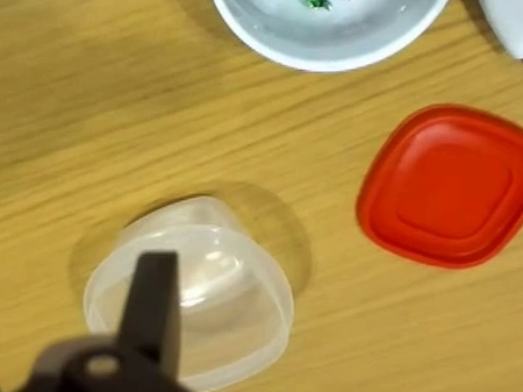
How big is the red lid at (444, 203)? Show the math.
Actual size ≈ 11.1 cm
Opposite edges: (416, 260), (489, 115)
Size in pixels = √((489 − 416)² + (260 − 115)²) = 162 px
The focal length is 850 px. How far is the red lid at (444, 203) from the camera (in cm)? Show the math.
Depth = focal length × actual size ÷ size in pixels = 850 × 11.1 ÷ 162 = 58.2 cm
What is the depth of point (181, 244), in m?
0.513
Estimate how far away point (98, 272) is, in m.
0.497
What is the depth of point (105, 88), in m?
0.504
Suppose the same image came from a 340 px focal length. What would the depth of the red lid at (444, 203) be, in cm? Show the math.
Depth = focal length × actual size ÷ size in pixels = 340 × 11.1 ÷ 162 = 23.3 cm
